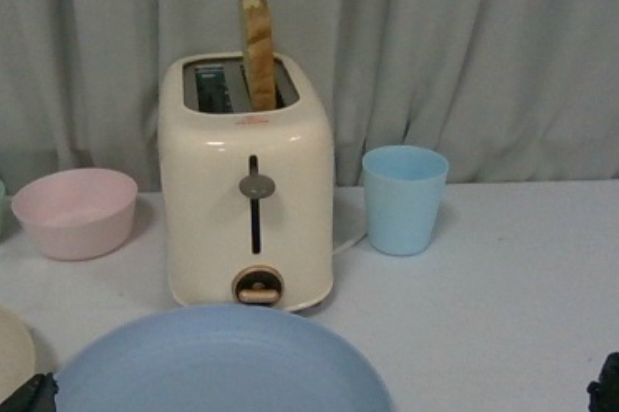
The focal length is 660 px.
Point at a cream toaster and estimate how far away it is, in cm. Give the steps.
Location: (247, 176)
Edge pixels: (161, 182), (333, 182)
Size in pixels = 333 − 161 = 172 px
Actual size ≈ 12.9 cm
Distance from the camera = focal length × actual size ÷ size in pixels = 660 × 12.9 ÷ 172 = 49.5 cm
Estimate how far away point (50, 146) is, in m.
0.70
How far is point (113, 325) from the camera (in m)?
0.54
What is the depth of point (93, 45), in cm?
62.5
